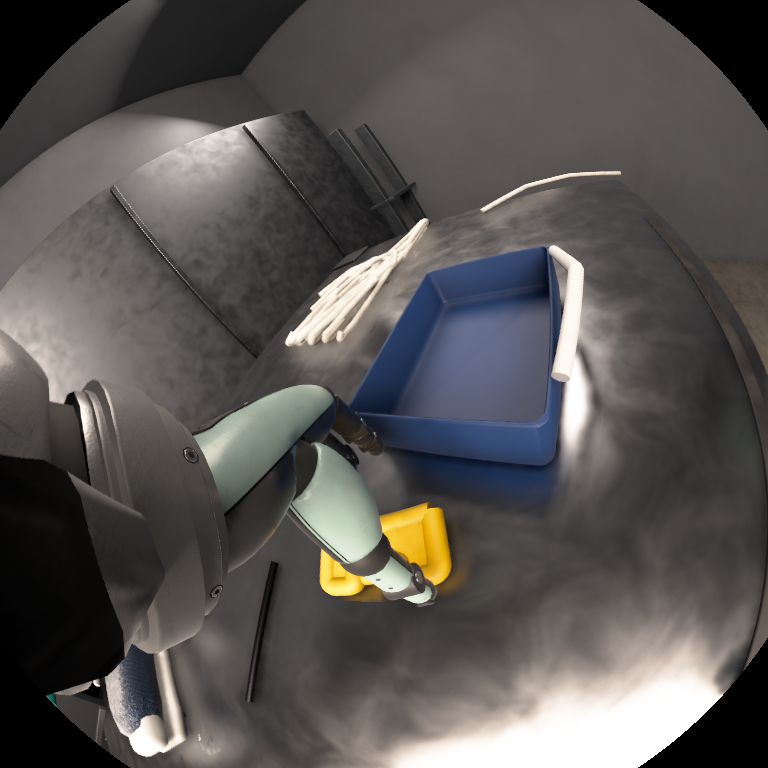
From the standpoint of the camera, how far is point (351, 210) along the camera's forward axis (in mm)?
1440

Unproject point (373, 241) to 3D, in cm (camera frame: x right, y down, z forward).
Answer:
(-6.6, -89.4, 158.4)

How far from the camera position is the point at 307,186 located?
1193 millimetres

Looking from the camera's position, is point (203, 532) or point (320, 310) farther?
point (320, 310)

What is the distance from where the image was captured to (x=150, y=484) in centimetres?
3.1

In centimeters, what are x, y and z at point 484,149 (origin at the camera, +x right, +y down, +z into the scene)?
(59.7, -139.4, 115.6)

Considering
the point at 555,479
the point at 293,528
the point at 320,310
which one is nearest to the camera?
the point at 555,479

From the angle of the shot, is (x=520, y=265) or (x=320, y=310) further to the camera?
(x=320, y=310)

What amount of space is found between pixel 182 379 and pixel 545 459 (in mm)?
1059

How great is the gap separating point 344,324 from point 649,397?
467mm

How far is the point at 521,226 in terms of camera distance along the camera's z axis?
41.4 centimetres

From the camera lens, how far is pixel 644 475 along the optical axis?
112 mm

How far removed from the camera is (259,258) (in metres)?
1.035

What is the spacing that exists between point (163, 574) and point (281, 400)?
0.076m

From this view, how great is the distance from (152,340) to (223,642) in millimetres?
943

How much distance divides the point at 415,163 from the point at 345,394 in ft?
5.959

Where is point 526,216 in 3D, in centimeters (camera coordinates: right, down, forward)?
(28.5, -33.5, 43.4)

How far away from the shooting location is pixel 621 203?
0.294 meters

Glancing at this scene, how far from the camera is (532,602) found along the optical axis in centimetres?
10.8

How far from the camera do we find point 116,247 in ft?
1.858

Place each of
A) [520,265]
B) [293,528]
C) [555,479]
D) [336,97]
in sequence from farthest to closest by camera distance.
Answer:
1. [336,97]
2. [520,265]
3. [293,528]
4. [555,479]

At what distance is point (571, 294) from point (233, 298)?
1.127m

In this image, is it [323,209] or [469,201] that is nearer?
[323,209]
